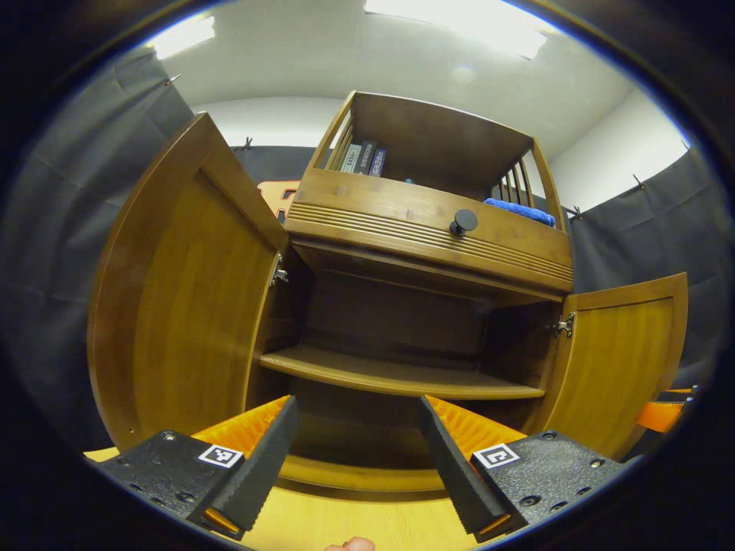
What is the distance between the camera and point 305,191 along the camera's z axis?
1.309ft

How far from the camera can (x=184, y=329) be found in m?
0.166

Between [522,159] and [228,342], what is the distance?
97.1 centimetres

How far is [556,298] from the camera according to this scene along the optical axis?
37.8 centimetres

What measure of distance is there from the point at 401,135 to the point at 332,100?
188.7 cm

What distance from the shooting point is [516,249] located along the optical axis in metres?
0.386

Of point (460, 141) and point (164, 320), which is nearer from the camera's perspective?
point (164, 320)

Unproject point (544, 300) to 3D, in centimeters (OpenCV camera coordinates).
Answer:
(36.5, 5.6, 40.7)

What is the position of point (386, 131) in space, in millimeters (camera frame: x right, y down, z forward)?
(69, -566, 711)

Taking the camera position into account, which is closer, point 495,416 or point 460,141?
point 495,416

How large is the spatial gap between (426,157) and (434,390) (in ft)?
2.769

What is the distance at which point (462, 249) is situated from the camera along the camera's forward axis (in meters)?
0.377

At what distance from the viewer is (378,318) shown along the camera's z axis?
2.264 feet

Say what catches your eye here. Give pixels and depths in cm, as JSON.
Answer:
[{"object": "stiff hinged doors", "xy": [186, 298], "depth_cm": 16.5}]

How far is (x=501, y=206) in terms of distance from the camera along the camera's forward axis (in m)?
0.447

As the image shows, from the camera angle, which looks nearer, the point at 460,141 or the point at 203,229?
the point at 203,229

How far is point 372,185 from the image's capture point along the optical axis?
408 mm

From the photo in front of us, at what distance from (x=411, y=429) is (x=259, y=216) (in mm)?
773
